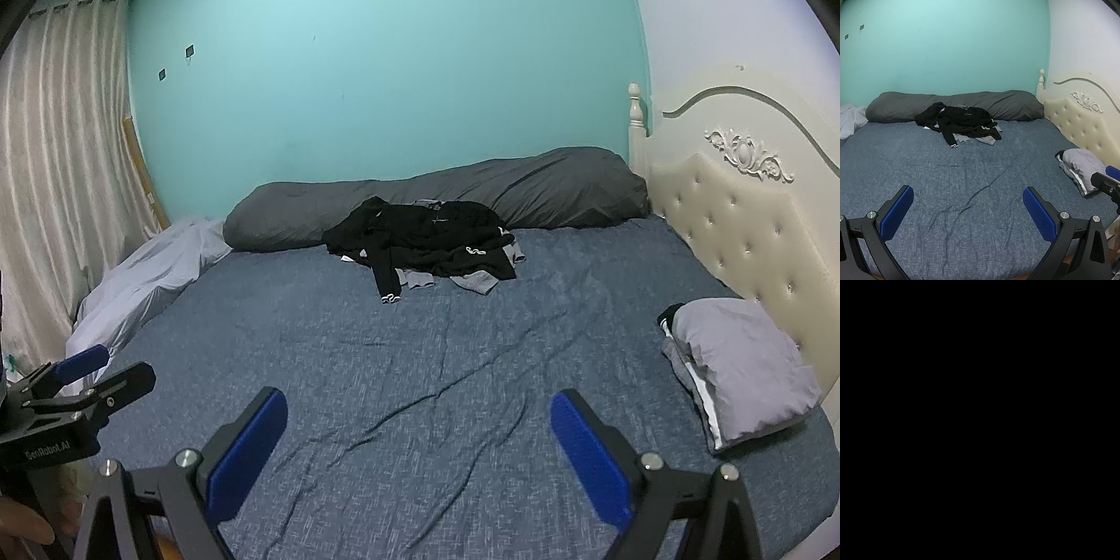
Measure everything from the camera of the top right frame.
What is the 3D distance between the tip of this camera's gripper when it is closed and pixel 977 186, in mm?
493

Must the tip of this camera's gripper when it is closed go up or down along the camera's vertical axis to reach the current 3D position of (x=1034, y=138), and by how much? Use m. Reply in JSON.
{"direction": "up", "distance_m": 0.060}

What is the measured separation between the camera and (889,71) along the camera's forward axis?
3.469 ft

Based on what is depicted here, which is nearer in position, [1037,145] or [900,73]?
[1037,145]

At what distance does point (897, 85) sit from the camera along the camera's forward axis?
1162mm

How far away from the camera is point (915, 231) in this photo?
0.348m

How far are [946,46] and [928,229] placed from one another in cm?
148.0

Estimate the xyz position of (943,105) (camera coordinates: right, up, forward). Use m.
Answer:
(-0.299, 0.295, 1.061)

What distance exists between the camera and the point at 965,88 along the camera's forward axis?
134.9cm

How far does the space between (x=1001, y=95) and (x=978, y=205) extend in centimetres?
109.0

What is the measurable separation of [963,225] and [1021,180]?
14.92 inches

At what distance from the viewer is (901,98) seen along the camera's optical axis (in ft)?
3.583

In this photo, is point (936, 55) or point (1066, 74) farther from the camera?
point (936, 55)

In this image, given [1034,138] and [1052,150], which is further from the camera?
[1034,138]

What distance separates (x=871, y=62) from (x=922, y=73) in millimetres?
691

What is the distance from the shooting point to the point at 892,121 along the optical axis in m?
1.009

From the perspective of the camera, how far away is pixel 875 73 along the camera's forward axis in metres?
1.007

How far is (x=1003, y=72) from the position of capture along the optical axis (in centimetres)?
132.9

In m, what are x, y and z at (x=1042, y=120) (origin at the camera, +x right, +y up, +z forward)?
(0.673, 0.208, 1.298)

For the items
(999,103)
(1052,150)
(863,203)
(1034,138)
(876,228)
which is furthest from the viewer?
(999,103)

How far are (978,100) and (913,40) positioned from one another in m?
0.982

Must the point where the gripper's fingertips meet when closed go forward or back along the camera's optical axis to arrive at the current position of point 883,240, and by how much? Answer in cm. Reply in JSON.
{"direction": "back", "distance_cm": 8.5}

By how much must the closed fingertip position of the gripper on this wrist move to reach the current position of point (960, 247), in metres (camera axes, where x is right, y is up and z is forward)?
(-0.043, -0.315, 0.203)

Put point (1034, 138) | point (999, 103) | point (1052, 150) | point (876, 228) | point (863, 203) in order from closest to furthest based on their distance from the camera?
point (876, 228) → point (863, 203) → point (1052, 150) → point (1034, 138) → point (999, 103)

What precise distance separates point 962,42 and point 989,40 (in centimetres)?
28.7

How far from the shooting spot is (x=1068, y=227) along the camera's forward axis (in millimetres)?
53

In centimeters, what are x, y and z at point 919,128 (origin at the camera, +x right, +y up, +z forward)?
(-49.1, 9.6, 99.0)
